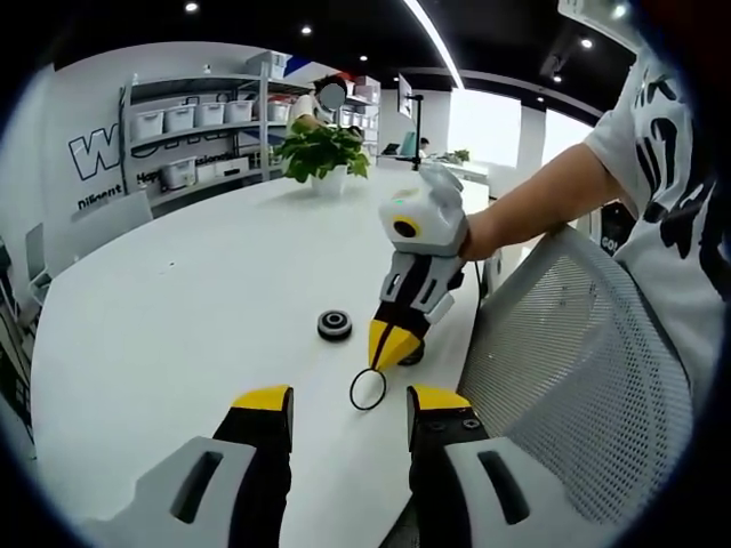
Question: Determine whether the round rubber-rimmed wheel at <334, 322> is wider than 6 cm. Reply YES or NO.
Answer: NO

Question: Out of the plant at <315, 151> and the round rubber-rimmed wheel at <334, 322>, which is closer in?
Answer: The round rubber-rimmed wheel, I think.

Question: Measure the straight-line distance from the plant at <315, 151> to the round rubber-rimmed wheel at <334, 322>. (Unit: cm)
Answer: Best guess: 72.5 cm.

